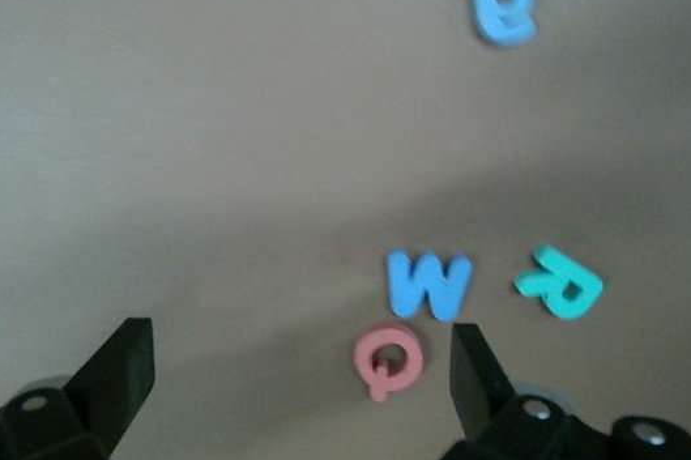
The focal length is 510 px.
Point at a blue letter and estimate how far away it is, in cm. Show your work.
Pixel: (410, 284)
Edges: (389, 281), (465, 288)
Span in pixels = √((465 − 389)² + (288 − 281)²) = 76 px
True span ≈ 3.6 cm
Depth = focal length × true span ÷ span in pixels = 510 × 3.6 ÷ 76 = 24.2 cm
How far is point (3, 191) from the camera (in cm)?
24.7
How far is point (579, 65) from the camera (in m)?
0.23
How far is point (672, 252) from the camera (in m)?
0.24
